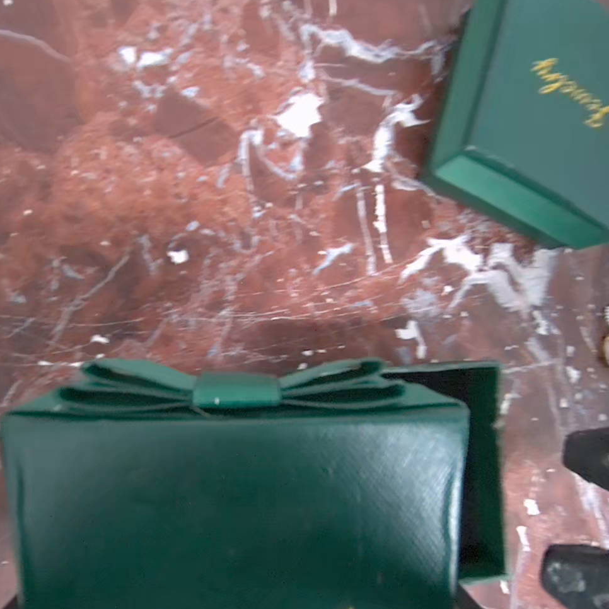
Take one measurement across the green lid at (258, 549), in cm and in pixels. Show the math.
Actual size ≈ 8.0 cm
Edges: (17, 549), (458, 549)
Apparent size = 458 − 17 = 441 px
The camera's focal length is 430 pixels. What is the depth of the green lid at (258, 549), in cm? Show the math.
Distance from the camera = focal length × actual size / apparent size = 430 × 8.0 / 441 = 7.8 cm
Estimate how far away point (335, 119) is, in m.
0.185
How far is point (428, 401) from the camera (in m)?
0.078
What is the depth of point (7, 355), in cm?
15.0
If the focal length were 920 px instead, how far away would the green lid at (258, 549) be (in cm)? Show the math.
Distance from the camera = focal length × actual size / apparent size = 920 × 8.0 / 441 = 16.7 cm
